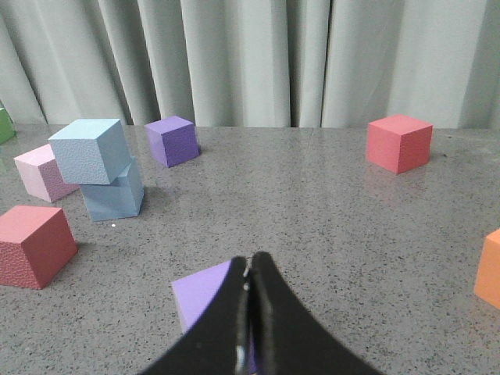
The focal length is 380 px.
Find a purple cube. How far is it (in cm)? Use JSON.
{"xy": [170, 134], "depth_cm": 60.3}
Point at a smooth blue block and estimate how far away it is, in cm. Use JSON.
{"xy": [91, 148], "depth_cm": 43.5}
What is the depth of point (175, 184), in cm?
57.1
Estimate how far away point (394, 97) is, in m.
0.714
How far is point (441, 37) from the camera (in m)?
0.625
